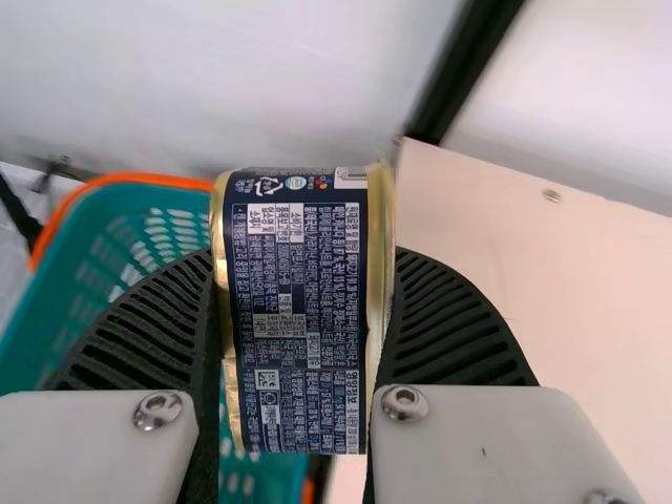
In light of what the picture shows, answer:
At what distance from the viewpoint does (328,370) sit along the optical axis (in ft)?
0.383

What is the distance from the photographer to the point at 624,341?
38.2cm

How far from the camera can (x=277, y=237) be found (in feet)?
0.354

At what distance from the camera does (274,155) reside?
1.957ft

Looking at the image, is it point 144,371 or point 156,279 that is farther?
point 156,279

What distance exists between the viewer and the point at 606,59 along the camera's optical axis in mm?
359

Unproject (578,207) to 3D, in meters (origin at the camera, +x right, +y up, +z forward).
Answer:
(0.262, 0.041, 0.440)

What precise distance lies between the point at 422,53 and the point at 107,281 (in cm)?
41.0

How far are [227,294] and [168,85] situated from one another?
1.614ft

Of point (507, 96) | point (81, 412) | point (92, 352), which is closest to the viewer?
point (81, 412)

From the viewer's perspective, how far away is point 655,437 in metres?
0.350

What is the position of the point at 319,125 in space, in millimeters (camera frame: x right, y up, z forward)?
(-21, 152, 520)

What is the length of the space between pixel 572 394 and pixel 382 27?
0.374 m

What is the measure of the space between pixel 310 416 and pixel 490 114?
412mm

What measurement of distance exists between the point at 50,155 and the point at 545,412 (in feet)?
2.887

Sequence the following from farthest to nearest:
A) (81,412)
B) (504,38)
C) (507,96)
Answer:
(507,96), (504,38), (81,412)

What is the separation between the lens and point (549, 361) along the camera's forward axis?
0.362m

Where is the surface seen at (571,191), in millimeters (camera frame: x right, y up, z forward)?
(260, 60, 449)

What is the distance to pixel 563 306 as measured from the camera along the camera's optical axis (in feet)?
1.271

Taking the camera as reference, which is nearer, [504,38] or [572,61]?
[504,38]

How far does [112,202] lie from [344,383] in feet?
1.281

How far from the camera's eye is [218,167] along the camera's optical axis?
0.650 meters

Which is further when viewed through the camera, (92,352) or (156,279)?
(156,279)
